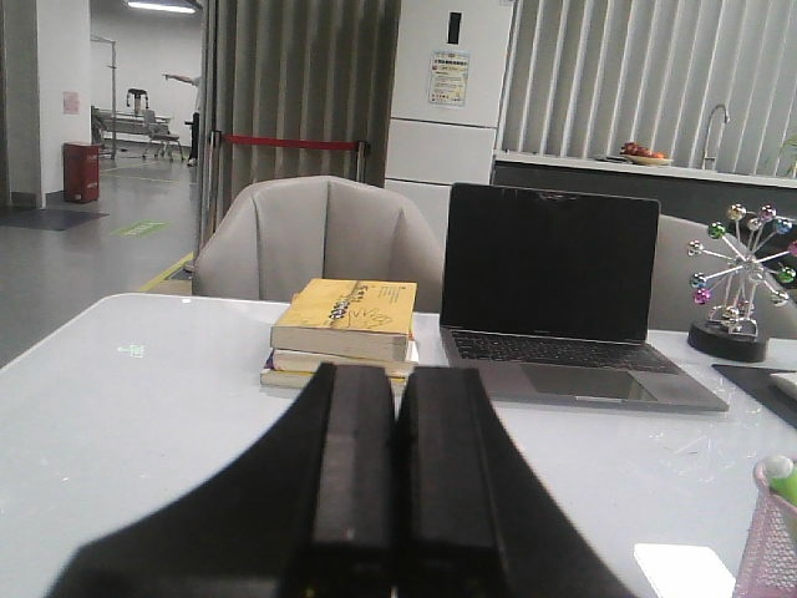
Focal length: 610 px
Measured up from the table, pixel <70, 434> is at 0.0 inches.
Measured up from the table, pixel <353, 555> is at 9.3 inches.
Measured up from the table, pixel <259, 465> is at 9.4 inches.
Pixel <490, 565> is 9.4 inches above the table.
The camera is 11.2 inches above the table.
